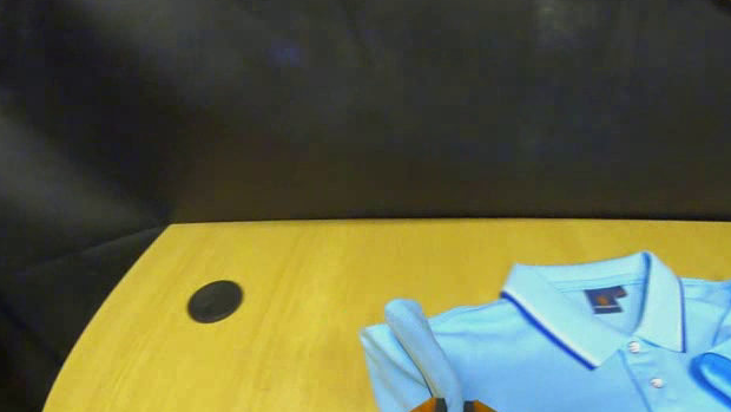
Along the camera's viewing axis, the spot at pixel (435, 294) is 28.3 centimeters out.
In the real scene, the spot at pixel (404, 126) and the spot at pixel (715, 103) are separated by 33.0 centimeters, point to point.
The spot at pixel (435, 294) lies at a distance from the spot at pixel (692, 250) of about 29.8 centimeters.
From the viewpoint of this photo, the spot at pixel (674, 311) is 21.3 centimeters away.
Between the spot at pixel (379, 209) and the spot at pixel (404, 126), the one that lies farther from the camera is the spot at pixel (379, 209).
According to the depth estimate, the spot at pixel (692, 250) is 29.2 centimeters from the camera.
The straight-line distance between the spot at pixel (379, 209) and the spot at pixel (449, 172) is 8.3 centimeters.
